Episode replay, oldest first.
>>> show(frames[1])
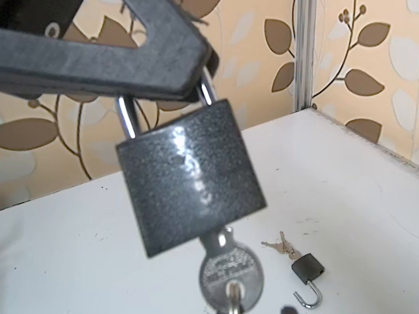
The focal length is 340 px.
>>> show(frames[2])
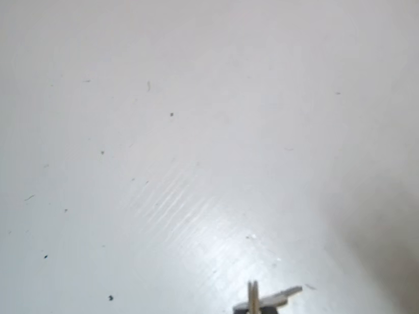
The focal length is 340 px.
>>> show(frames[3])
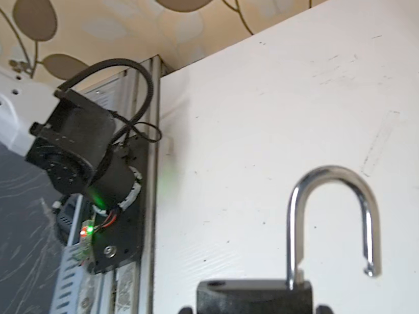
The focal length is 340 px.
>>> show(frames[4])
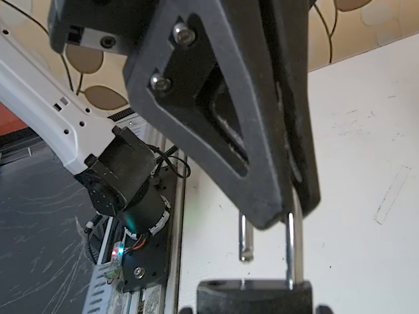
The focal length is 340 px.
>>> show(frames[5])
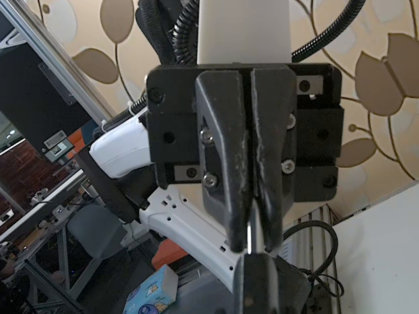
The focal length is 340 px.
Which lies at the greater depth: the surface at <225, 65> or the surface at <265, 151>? It's the surface at <225, 65>.
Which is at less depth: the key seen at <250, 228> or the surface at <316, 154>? The key seen at <250, 228>, I think.
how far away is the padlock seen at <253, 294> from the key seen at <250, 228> The distance is about 2.1 centimeters.
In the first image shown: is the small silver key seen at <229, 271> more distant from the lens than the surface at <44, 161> Nope
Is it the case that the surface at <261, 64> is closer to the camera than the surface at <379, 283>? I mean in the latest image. Yep
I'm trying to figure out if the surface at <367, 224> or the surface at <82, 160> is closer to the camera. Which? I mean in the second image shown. The surface at <367, 224> is closer to the camera.
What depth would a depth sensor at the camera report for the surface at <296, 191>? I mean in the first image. That's 57.8 centimeters.
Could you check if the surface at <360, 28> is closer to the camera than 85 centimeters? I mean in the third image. Yep
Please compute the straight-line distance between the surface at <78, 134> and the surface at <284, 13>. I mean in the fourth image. My estimate is 34.8 centimeters.
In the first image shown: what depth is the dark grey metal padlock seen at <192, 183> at The camera is 8.4 centimeters from the dark grey metal padlock seen at <192, 183>.
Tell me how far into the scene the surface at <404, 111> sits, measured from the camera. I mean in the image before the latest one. Around 48.7 centimeters.
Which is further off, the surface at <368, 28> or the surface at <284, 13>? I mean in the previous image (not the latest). The more distant is the surface at <368, 28>.
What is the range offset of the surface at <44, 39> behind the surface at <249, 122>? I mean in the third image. Around 20.2 centimeters, I think.
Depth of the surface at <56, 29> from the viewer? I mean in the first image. 12.4 centimeters or so.
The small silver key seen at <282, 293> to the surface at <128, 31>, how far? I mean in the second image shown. That's roughly 18.4 centimeters.
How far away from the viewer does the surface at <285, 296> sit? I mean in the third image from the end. 8.9 centimeters, roughly.
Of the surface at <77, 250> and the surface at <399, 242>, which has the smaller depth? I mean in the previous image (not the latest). The surface at <399, 242> is closer to the camera.
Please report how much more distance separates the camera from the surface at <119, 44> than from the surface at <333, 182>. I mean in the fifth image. The surface at <119, 44> is 56.7 centimeters farther back.
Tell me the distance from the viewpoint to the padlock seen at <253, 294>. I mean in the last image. 9.0 centimeters or so.
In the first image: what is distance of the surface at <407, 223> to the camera The camera is 48.9 centimeters from the surface at <407, 223>.
